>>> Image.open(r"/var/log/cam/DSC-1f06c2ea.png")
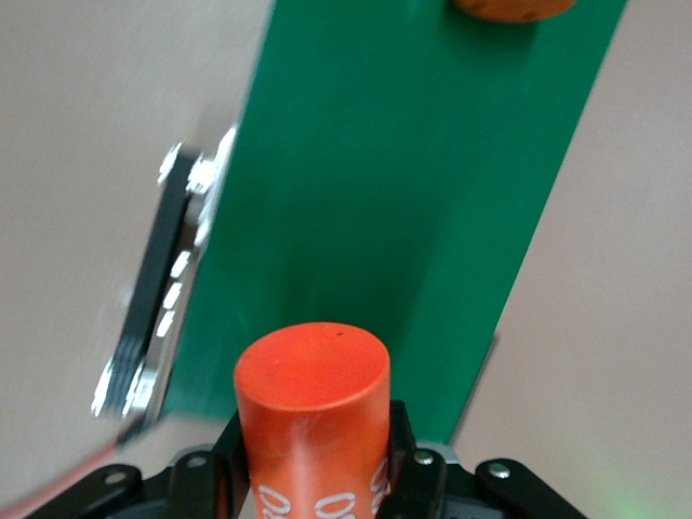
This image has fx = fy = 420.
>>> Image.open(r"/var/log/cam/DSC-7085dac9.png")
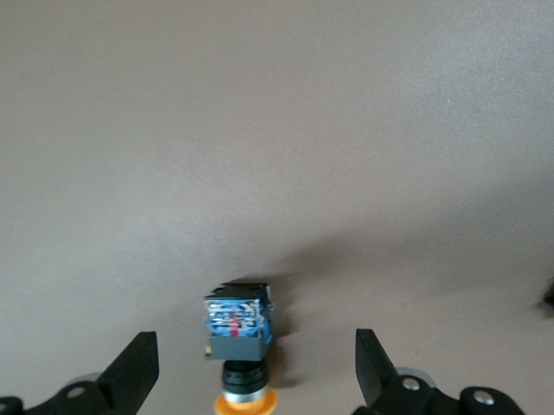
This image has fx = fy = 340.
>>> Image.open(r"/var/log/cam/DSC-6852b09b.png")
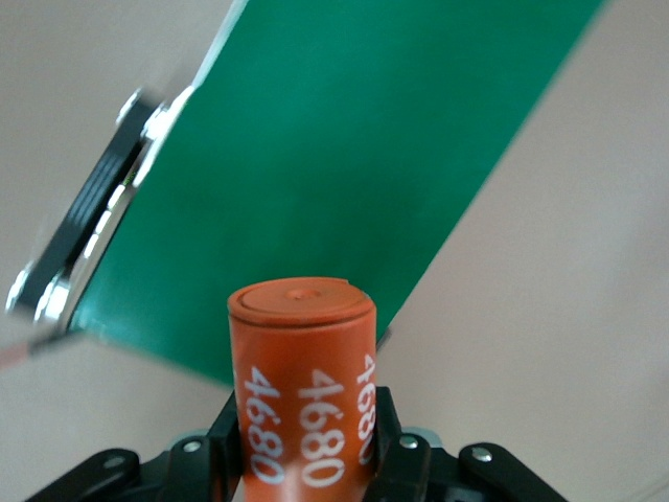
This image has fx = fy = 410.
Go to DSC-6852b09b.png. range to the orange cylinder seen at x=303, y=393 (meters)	0.11
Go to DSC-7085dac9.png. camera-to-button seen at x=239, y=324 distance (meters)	0.19
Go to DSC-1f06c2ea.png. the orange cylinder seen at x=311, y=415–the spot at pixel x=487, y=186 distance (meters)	0.14
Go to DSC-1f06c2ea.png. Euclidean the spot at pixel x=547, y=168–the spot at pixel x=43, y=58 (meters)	0.25
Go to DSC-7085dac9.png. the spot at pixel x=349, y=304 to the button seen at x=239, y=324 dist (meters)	0.07
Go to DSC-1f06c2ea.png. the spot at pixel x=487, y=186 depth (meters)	0.19
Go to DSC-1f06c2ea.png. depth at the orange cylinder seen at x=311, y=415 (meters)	0.11
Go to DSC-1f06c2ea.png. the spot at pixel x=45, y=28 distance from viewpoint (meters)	0.20
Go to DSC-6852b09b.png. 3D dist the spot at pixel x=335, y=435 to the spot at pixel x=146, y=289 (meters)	0.13
